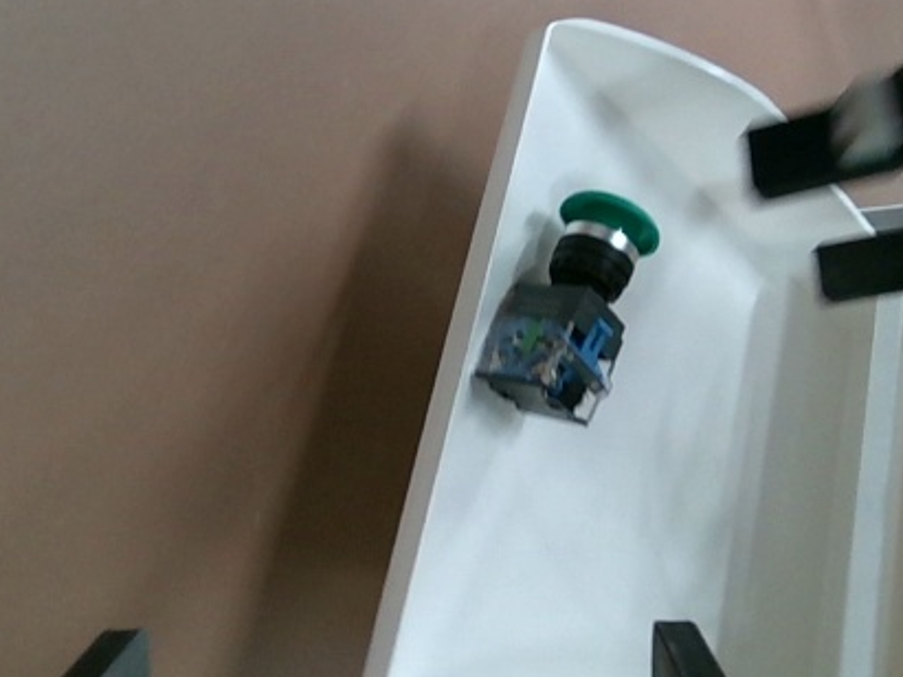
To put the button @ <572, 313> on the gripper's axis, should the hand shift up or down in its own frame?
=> Up
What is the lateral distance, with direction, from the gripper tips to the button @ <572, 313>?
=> Right: 0.049 metres
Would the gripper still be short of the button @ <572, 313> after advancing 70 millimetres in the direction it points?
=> Yep
